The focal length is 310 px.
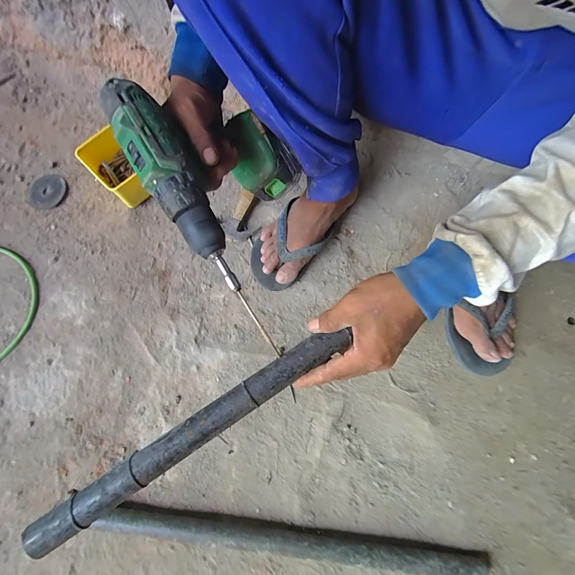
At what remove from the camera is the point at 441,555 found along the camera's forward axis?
0.437 metres

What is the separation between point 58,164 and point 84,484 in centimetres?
58.9

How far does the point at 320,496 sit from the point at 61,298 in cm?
55.9

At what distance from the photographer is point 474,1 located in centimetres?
27.0

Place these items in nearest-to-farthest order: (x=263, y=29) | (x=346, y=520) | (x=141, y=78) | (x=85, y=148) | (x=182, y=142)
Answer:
(x=263, y=29), (x=182, y=142), (x=346, y=520), (x=85, y=148), (x=141, y=78)

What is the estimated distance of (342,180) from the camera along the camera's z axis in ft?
1.512

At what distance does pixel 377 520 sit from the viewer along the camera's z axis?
0.475 meters

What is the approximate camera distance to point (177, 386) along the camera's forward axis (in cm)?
52.4

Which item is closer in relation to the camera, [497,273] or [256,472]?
[497,273]

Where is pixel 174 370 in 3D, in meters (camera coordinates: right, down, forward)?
(-0.197, 0.145, 0.530)

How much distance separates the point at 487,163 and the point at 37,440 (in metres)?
0.909

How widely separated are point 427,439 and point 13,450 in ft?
2.225

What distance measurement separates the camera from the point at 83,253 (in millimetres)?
571

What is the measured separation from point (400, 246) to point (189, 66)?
0.423 meters

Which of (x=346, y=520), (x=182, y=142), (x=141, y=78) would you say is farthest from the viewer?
(x=141, y=78)

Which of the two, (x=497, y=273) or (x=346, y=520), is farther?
(x=346, y=520)

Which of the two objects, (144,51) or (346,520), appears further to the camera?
(144,51)

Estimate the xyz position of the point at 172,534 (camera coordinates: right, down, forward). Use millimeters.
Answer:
(-167, 361, 445)

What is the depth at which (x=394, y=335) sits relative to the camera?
0.894ft

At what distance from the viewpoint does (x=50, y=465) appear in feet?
1.643

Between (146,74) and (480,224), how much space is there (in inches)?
25.90

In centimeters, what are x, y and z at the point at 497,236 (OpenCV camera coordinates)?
(17.3, -4.2, 25.3)

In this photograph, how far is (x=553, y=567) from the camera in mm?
445
